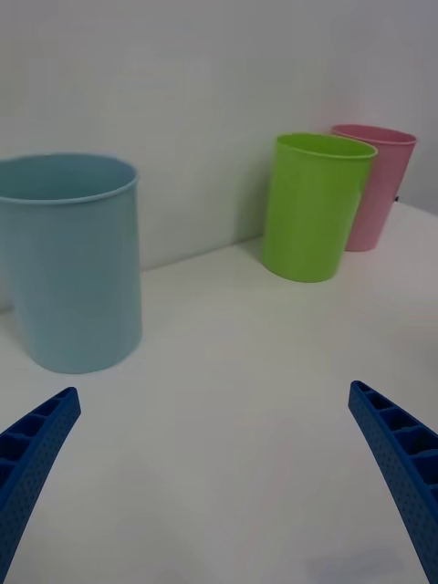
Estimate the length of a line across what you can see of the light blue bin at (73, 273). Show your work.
Real size ≈ 26.5 cm
Opposite edges: (66, 154), (73, 374)
Size in the image = √((73 − 66)² + (374 − 154)²) = 220 px
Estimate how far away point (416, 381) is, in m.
0.453
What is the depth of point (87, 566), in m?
0.274
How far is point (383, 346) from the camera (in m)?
0.512
